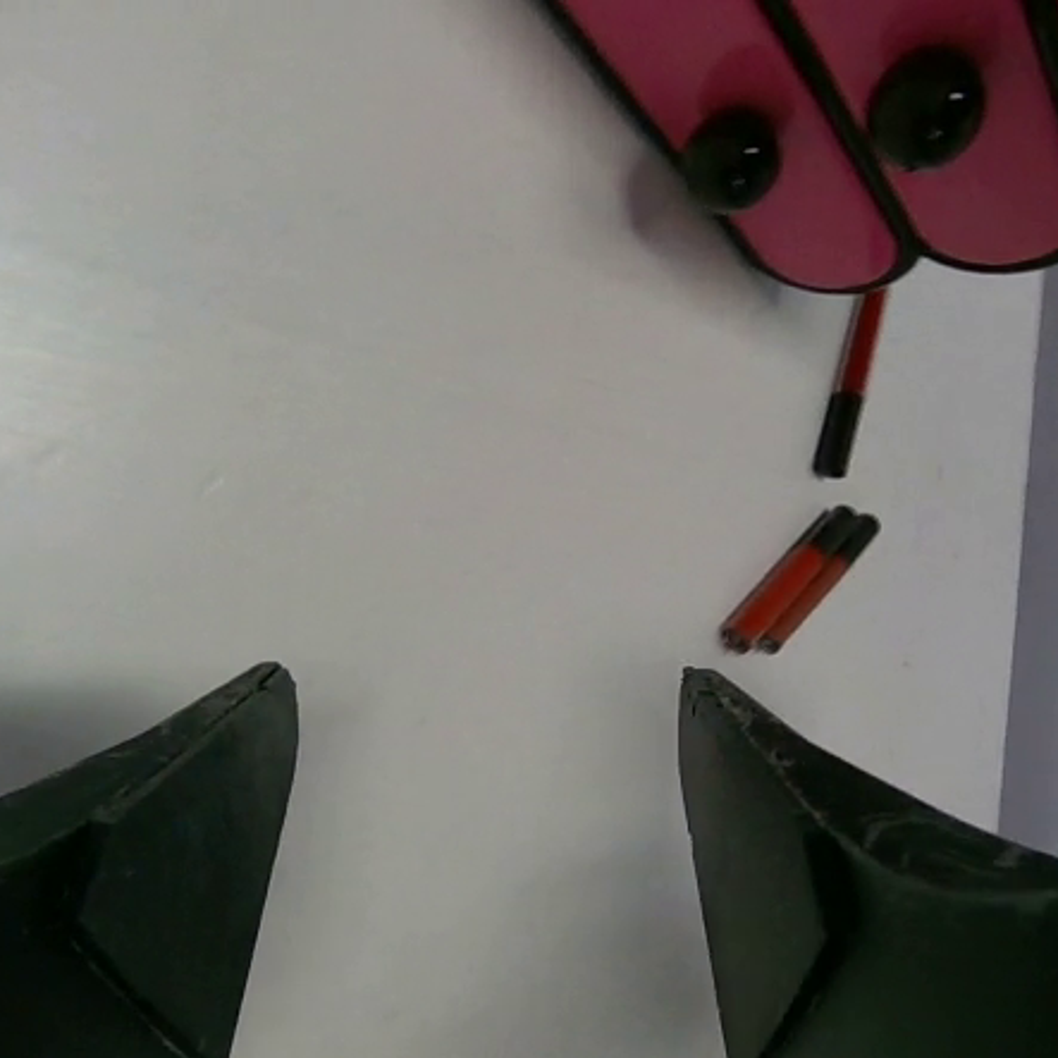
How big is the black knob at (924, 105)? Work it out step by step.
Physical size ~ 2.9 cm
Endpoints: (889, 70), (965, 146)
Size in the image = sqrt((965 - 889)**2 + (146 - 70)**2) = 107 px
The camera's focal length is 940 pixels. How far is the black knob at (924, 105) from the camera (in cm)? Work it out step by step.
Depth = focal length * physical size / size in the image = 940 * 2.9 / 107 = 25.5 cm
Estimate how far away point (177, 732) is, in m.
0.111
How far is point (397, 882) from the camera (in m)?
0.260
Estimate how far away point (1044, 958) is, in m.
0.047
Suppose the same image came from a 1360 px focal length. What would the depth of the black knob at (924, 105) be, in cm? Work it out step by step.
Depth = focal length * physical size / size in the image = 1360 * 2.9 / 107 = 36.9 cm
